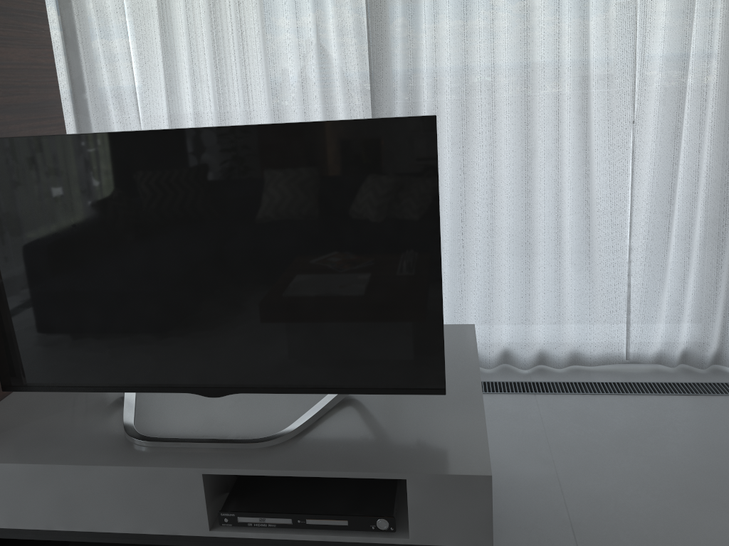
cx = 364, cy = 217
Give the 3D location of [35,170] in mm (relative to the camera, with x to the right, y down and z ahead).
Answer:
(-834, -119, 1595)

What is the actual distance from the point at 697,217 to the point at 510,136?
87cm

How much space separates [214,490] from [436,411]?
1.97 feet

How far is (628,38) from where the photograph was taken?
8.45ft

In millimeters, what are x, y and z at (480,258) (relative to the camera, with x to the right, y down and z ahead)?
(530, 190, 2881)

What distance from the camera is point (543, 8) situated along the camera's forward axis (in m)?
2.63

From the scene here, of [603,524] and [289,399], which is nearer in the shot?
[289,399]

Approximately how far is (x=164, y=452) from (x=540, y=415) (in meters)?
1.59

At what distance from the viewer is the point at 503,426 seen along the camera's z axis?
249 cm

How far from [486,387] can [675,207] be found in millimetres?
1134

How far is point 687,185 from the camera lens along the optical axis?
2.69 m

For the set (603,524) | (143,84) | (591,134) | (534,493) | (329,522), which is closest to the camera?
(329,522)

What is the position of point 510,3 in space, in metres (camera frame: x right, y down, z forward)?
(0.61, -0.90, 2.64)

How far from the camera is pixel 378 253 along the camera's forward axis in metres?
1.53

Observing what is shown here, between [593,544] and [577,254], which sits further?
[577,254]

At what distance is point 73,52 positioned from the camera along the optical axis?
9.59ft

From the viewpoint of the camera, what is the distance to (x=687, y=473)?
84.4 inches

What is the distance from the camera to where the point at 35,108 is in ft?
6.83

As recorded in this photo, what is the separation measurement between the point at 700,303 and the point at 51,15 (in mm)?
3236

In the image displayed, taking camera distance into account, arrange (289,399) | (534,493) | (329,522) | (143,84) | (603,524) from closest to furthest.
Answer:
(329,522)
(289,399)
(603,524)
(534,493)
(143,84)

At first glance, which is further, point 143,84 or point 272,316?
point 143,84

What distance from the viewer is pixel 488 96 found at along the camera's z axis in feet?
8.85

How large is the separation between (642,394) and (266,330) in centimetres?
184
